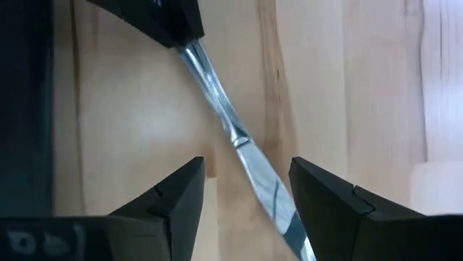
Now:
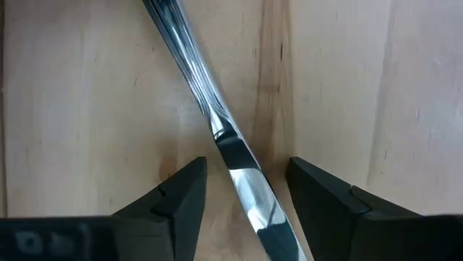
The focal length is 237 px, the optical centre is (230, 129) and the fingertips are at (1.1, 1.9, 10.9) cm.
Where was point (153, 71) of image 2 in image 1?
[188, 97]
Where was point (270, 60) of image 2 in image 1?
[271, 80]
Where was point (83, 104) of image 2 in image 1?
[141, 124]
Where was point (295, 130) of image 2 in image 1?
[293, 131]
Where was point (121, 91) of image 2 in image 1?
[167, 112]
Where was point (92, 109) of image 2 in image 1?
[147, 126]
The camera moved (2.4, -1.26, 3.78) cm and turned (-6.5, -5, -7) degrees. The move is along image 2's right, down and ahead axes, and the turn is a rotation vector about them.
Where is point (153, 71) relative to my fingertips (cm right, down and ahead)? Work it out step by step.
Same point in image 1: (188, 97)
Lens distortion: small
Without the rotation = (188, 97) rotated by (6.5, 5, 7) degrees = (214, 66)
Parallax in x = 214 - 153 = 61 px
Pixels from centre = 214 - 230 = -16 px
Depth = (focal length * move right - pixels from centre * move ahead) / parallax = (237 * 2.4 - (-16) * 3.78) / 61 = (568.8 - (-60.48)) / 61 = 629.28 / 61 = 10.3 cm
Right of the camera = (x - centre x) * depth / focal length = (153 - 230) * 10.3 / 237 = -3.3 cm
Down from the camera = (y - centre y) * depth / focal length = (71 - 129) * 10.3 / 237 = -2.5 cm
From the fingertips = (right, down, depth) - fingertips = (-3.3, -2.5, 10.3) - (1.1, 1.9, 10.9) = (-4.4, -4.4, -0.6) cm
Between the fingers? no
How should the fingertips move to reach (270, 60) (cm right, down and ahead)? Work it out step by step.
Same point in image 1: (271, 80)
Lens distortion: small
Without the rotation = (271, 80) rotated by (6.5, 5, 7) degrees = (302, 57)
Parallax in x = 302 - 270 = 32 px
Pixels from centre = 302 - 230 = 72 px
Depth = (focal length * move right - pixels from centre * move ahead) / parallax = (237 * 2.4 - 72 * 3.78) / 32 = (568.8 - 272.16) / 32 = 296.64 / 32 = 9.3 cm
Right of the camera = (x - centre x) * depth / focal length = (270 - 230) * 9.3 / 237 = 1.6 cm
Down from the camera = (y - centre y) * depth / focal length = (60 - 129) * 9.3 / 237 = -2.7 cm
From the fingertips = (right, down, depth) - fingertips = (1.6, -2.7, 9.3) - (1.1, 1.9, 10.9) = (0.5, -4.6, -1.6) cm
Between the fingers? no
